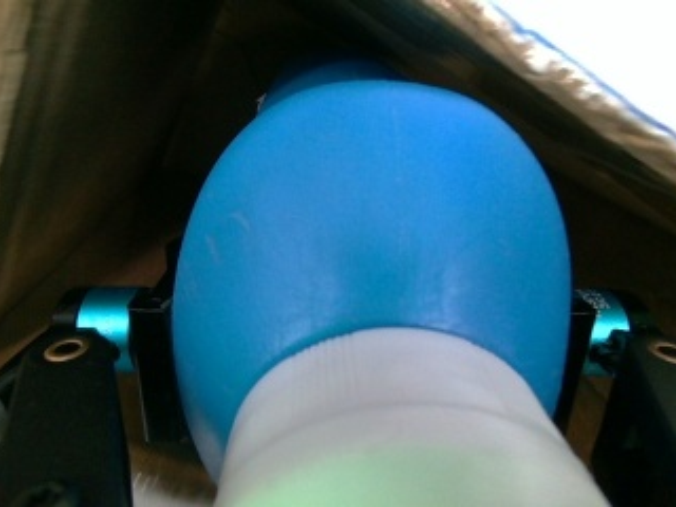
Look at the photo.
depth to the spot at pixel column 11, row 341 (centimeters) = 7.4
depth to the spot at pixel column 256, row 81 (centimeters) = 20.5
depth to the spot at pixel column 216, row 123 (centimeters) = 21.2
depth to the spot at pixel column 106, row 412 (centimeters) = 5.8
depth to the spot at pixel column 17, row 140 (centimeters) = 6.3
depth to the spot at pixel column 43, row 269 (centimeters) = 8.2
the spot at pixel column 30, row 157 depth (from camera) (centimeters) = 6.9
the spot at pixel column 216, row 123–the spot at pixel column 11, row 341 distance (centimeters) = 15.8
